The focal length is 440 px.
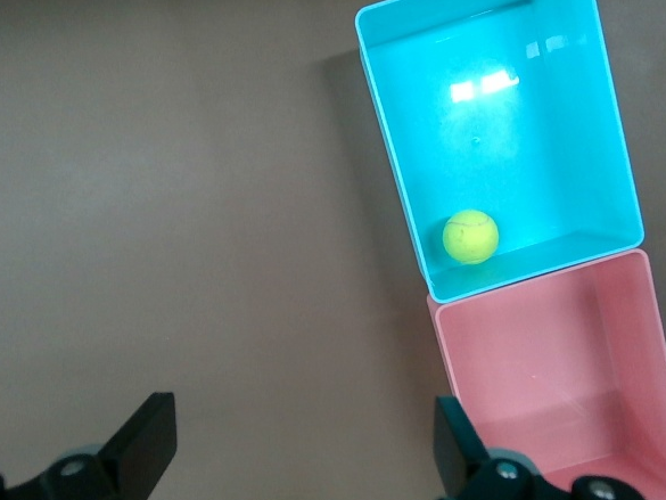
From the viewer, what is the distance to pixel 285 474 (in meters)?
0.61

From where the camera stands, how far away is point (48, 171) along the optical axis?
56.3 centimetres

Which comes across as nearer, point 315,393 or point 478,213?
point 478,213

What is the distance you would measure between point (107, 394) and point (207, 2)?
0.53 metres

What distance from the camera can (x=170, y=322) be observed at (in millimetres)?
587

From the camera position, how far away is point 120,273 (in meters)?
0.58

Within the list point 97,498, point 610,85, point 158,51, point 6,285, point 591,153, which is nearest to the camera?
point 97,498

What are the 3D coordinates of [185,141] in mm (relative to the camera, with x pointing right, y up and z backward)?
(-187, 137, -557)

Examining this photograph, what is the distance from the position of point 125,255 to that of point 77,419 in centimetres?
24.1

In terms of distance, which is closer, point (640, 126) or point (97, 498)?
point (97, 498)

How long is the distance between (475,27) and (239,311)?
1.535ft

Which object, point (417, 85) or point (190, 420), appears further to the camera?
point (190, 420)

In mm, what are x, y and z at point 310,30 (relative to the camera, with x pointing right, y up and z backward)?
(-28, 271, -539)

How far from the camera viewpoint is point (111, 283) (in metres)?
0.58

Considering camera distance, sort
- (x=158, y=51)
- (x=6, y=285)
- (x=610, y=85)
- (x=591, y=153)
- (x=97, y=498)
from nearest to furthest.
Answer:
1. (x=97, y=498)
2. (x=610, y=85)
3. (x=591, y=153)
4. (x=158, y=51)
5. (x=6, y=285)

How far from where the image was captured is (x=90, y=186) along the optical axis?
565 mm

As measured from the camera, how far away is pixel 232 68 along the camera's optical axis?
21.46 inches

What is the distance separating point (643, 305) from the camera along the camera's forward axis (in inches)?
19.89

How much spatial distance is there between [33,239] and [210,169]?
0.824 ft

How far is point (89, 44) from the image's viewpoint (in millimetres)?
542

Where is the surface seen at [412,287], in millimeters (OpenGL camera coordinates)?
(105, -49, -580)

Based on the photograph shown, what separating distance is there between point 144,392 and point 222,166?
32.3cm

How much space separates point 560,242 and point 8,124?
0.71 metres
